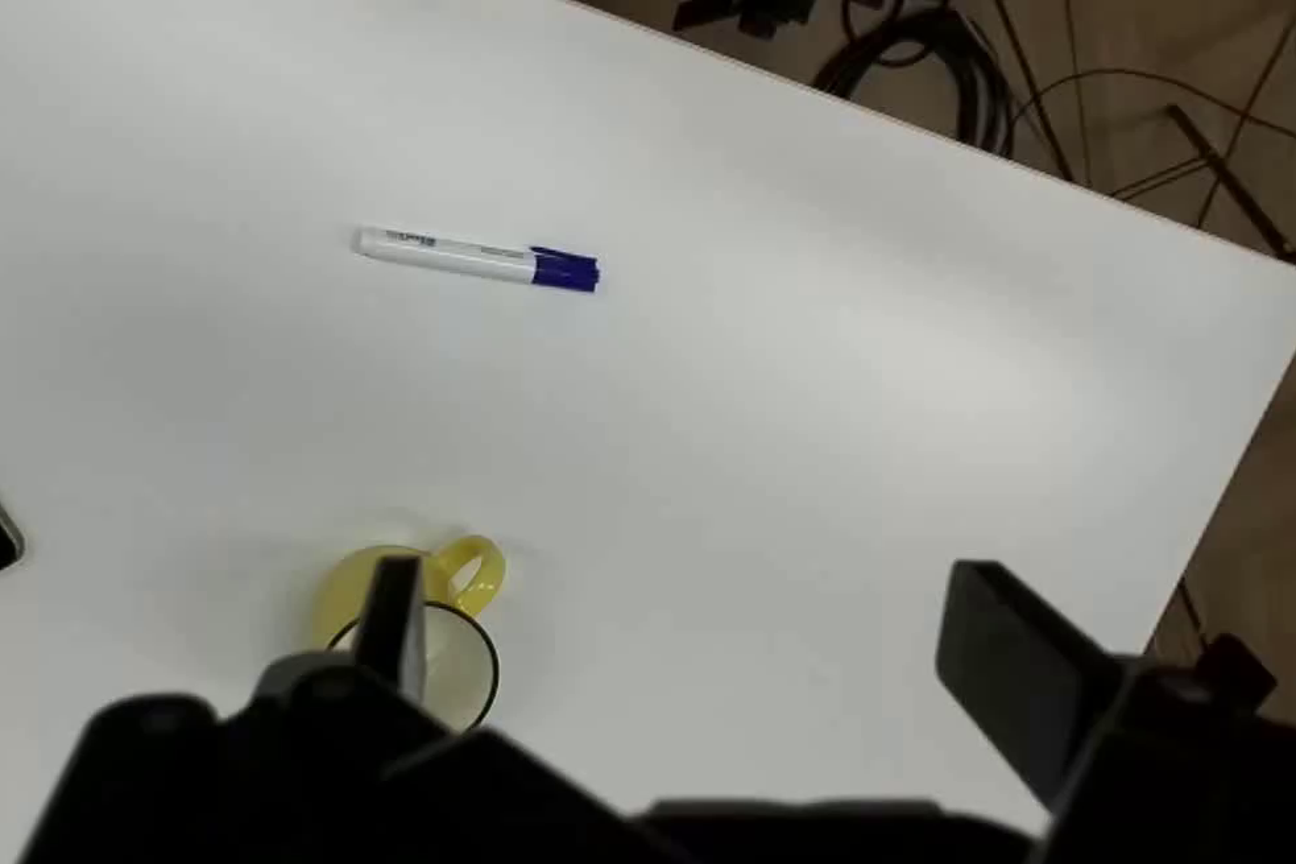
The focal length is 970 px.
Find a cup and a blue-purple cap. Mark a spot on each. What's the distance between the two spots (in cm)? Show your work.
Cup: pixel (464, 668), depth ≈ 53.9 cm
Blue-purple cap: pixel (570, 272), depth ≈ 53.1 cm
Gap in the image plane ≈ 22.6 cm
Depth gap = 53.9 − 53.1 = 0.8 cm
Distance = √(gap in the image plane² + depth gap²) = √(22.6² + 0.8²) = 22.6 cm
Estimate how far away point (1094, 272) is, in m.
0.621
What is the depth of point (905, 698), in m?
0.709
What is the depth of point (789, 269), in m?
0.570
